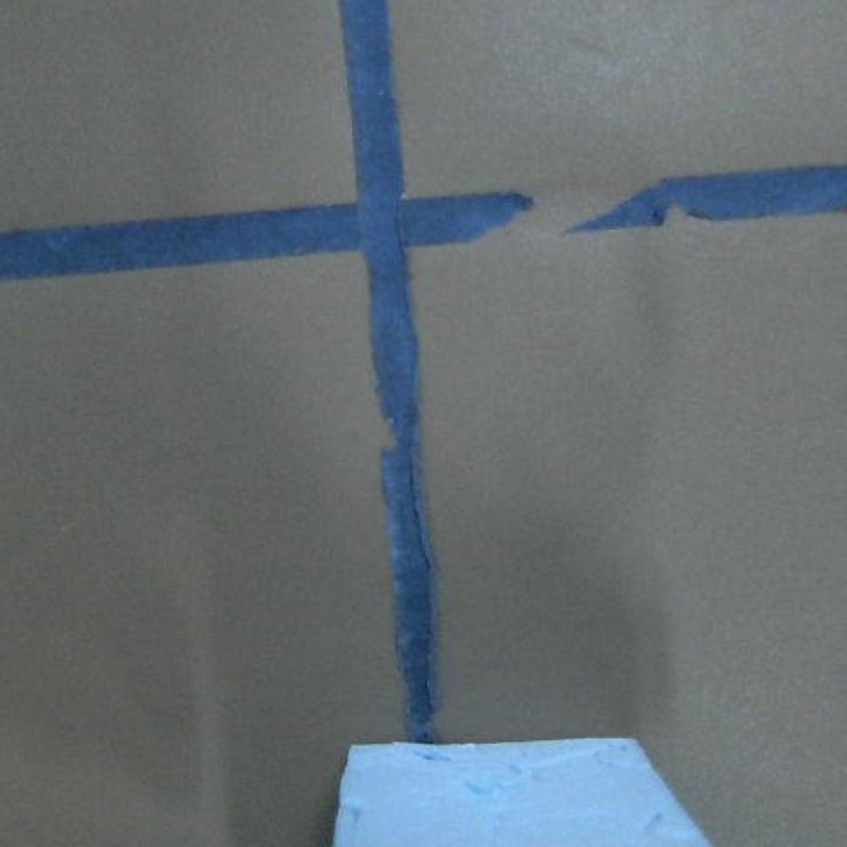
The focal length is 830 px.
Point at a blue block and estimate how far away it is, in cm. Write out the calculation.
Position in the image: (547, 792)
Endpoints: (340, 792), (669, 792)
Apparent size = 669 − 340 = 329 px
Real size ≈ 5.9 cm
Depth = focal length × real size ÷ apparent size = 830 × 5.9 ÷ 329 = 14.9 cm
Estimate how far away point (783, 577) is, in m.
0.177
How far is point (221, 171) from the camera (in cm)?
17.7
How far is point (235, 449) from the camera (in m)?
0.176
